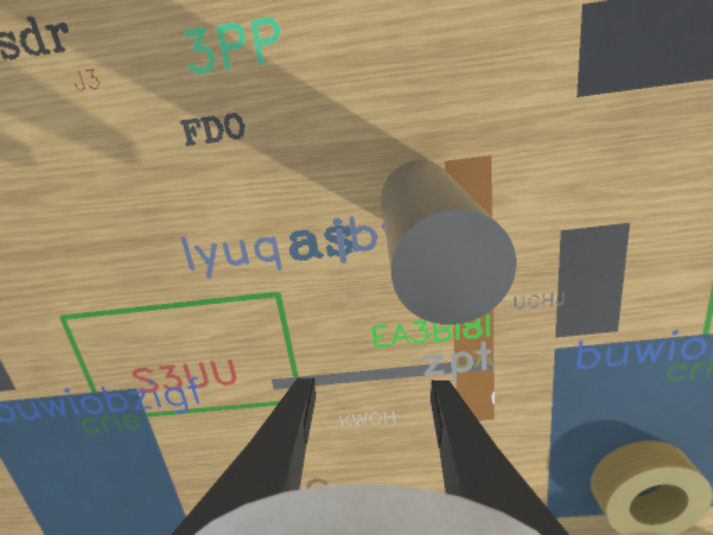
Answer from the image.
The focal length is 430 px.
The approach depth from the fingertips to the roll of tape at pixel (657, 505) is about 65 millimetres.
In its own frame, the gripper should go toward the spot at pixel (531, 144) by 68 millimetres to the right and 73 millimetres up.
The planar move that aligns the end effector with the cylinder is 18 millimetres to the right and 58 millimetres up.
The gripper-frame move from the fingertips to the spot at pixel (657, 73) is 116 millimetres to the right, 102 millimetres up and 78 millimetres forward.
The forward distance from the fingertips along the gripper's axis to the spot at pixel (531, 144) is 77 millimetres.
Distance from the fingertips to the spot at pixel (531, 318): 111 millimetres.
Relative to the end effector, the roll of tape falls on the right.
The cylinder sits 117 millimetres from the camera.
